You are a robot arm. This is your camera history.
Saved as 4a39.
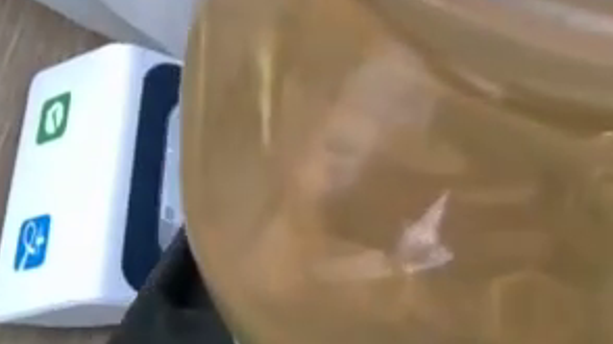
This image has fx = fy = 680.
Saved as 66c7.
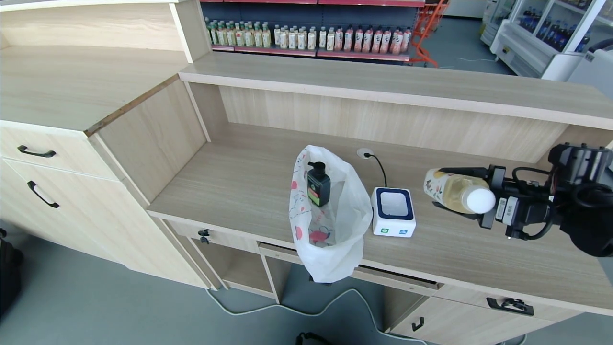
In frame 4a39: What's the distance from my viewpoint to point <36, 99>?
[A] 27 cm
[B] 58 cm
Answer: A
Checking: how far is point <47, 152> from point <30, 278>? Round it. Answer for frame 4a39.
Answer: 4 cm
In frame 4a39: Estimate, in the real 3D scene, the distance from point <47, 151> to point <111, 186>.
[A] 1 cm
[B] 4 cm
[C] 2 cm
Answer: B
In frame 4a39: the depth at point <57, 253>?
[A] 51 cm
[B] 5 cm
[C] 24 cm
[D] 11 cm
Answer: C
